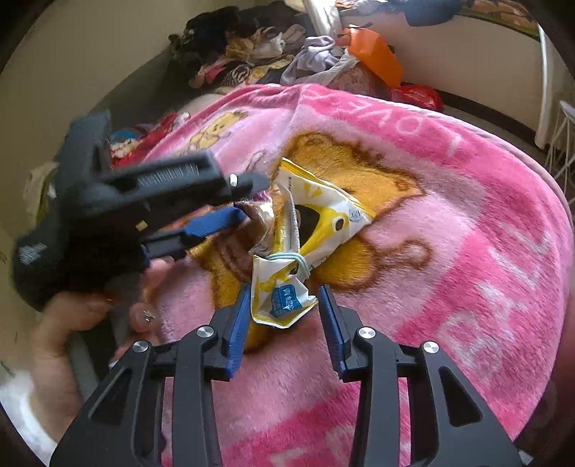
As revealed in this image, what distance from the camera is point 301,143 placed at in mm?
225

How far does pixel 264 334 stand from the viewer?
0.128 meters

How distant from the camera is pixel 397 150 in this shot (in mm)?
178

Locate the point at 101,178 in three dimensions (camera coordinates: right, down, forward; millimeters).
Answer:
(-79, -24, 67)

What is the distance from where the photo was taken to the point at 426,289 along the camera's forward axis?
0.106 metres

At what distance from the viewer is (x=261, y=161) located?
24.2 cm

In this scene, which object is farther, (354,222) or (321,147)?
(321,147)

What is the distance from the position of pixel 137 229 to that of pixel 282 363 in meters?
0.108

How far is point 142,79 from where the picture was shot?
4.054 feet

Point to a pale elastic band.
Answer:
(287,257)

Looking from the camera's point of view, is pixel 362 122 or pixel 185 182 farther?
pixel 362 122

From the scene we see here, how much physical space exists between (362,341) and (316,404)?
0.054m

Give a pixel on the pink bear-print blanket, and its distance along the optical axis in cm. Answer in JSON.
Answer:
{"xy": [449, 234], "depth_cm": 11.8}

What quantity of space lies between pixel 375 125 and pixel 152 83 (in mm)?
2041

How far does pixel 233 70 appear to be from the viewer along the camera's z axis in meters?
1.138

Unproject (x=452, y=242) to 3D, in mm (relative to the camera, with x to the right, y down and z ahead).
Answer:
(108, 4, 114)

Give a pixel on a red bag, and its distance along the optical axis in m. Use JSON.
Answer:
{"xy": [416, 95], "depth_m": 0.888}

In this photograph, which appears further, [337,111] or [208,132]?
[208,132]

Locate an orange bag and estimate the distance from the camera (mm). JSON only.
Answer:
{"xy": [377, 57], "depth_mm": 843}

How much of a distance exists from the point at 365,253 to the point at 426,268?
0.136 feet

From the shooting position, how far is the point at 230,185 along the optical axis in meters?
0.135
